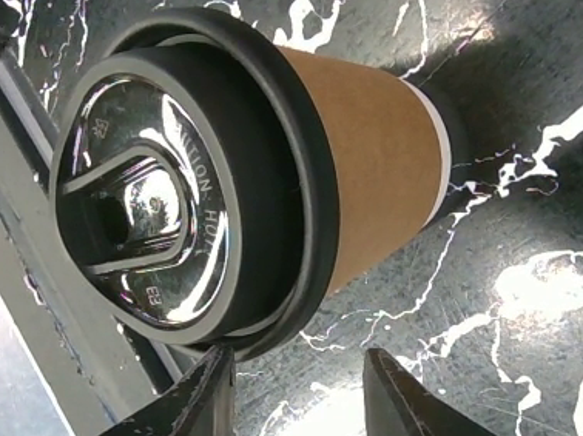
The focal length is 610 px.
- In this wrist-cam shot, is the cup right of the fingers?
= No
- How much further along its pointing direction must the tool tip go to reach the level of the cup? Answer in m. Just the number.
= 0.014
